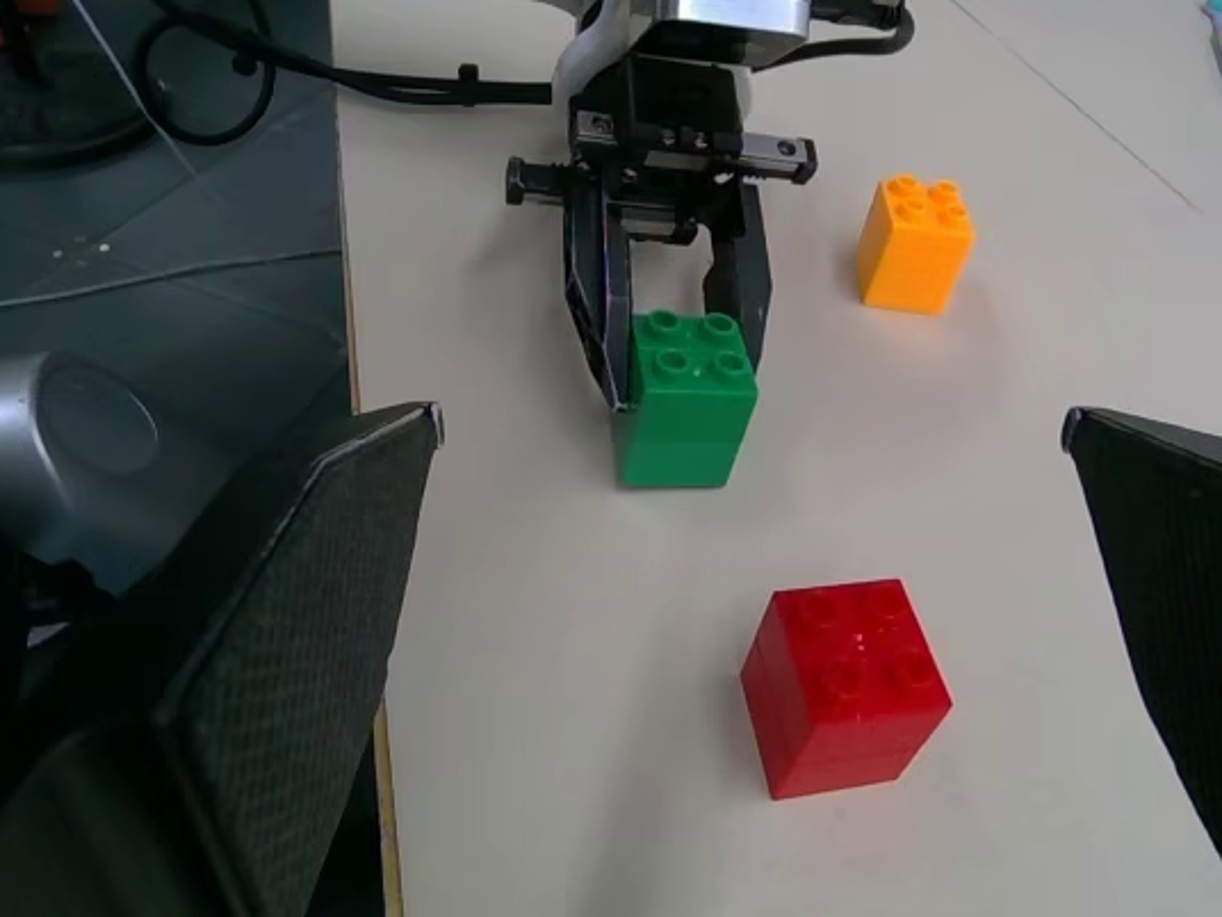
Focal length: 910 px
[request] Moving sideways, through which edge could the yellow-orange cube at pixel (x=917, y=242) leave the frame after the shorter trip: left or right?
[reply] right
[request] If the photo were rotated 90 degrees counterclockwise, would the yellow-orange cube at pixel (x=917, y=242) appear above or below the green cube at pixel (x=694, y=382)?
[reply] above
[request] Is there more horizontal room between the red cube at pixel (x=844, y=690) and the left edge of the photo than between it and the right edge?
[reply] yes
